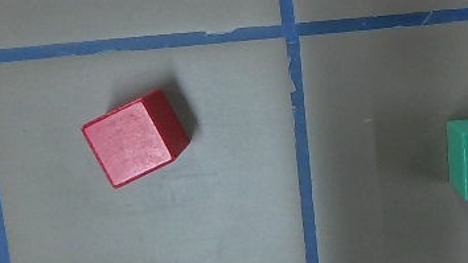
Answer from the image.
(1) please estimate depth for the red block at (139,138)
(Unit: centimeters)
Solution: 42.2 cm
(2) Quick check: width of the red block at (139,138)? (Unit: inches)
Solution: 2.5 in
